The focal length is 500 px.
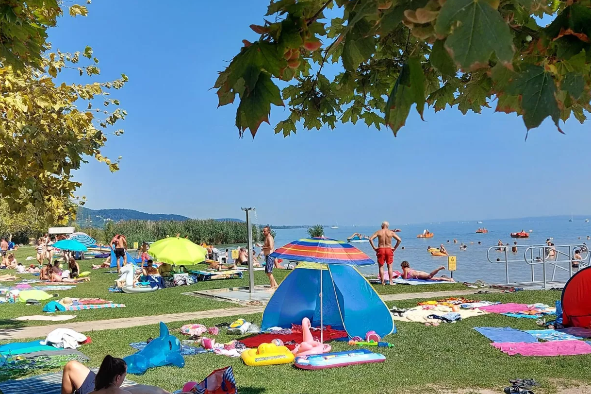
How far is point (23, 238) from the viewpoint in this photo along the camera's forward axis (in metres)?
52.9

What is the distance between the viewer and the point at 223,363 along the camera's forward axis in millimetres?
7430

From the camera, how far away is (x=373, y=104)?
4.37 metres

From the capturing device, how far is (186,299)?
46.1ft

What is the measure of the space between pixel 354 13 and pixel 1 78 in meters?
5.98

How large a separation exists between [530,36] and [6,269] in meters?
27.1

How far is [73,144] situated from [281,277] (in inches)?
571

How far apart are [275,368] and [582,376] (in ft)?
13.2

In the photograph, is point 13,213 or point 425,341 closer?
point 13,213

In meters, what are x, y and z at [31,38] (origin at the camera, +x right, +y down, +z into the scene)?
(-2.33, -1.40, 4.32)

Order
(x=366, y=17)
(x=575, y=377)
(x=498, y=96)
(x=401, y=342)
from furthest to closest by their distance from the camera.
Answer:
(x=401, y=342), (x=575, y=377), (x=498, y=96), (x=366, y=17)

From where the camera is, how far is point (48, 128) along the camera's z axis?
20.7 feet

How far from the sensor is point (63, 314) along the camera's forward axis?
12.1 m

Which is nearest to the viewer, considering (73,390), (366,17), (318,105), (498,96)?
(366,17)

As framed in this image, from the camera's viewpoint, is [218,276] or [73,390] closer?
[73,390]

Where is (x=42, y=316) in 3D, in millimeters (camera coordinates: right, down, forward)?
(-6206, 2918, 11747)

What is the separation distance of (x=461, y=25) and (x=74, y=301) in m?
14.1

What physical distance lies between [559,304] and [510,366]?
412 centimetres

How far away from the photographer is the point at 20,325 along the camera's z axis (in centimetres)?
1067

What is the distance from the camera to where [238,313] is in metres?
11.7

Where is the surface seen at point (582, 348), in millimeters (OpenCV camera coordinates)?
(4439, 2364, 8006)

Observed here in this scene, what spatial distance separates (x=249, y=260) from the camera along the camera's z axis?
13.4 m

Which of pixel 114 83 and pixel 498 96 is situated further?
pixel 114 83
